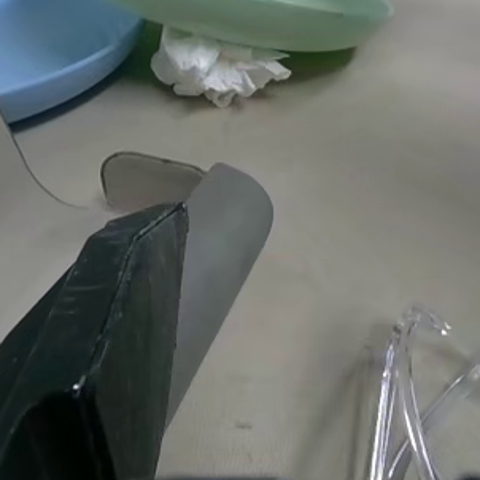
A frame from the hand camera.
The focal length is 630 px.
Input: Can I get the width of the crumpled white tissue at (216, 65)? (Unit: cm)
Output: 2.6 cm
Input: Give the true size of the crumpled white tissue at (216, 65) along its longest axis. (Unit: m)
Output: 0.052 m
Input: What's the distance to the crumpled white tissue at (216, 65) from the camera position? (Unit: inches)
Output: 10.6 in
